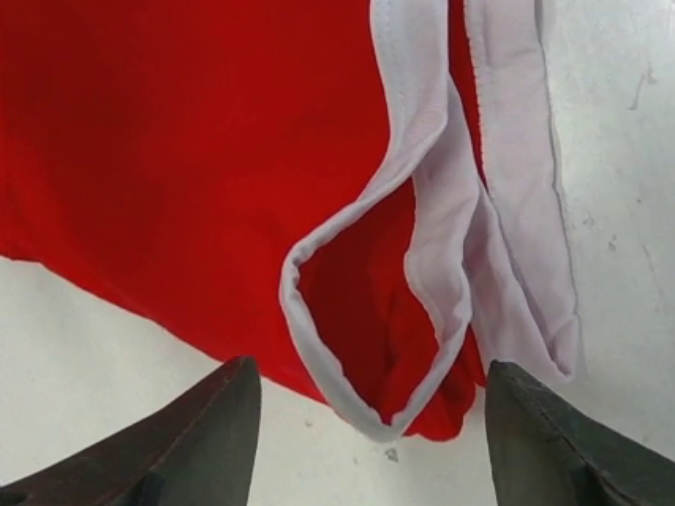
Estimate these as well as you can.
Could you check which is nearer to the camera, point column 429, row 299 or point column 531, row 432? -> Point column 531, row 432
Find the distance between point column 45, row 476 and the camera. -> About 8.5 cm
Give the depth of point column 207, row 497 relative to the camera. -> About 10.4 cm
